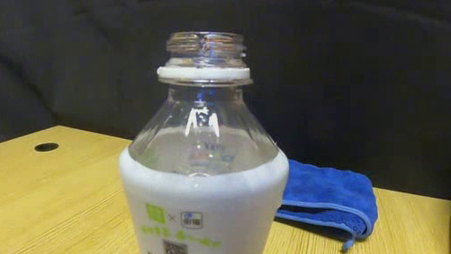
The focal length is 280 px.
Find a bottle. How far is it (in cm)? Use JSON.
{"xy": [203, 163], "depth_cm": 8.3}
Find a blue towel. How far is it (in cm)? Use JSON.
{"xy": [330, 196], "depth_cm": 28.8}
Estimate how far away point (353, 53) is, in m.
0.299
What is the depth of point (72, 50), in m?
0.513
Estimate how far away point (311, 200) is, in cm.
28.9
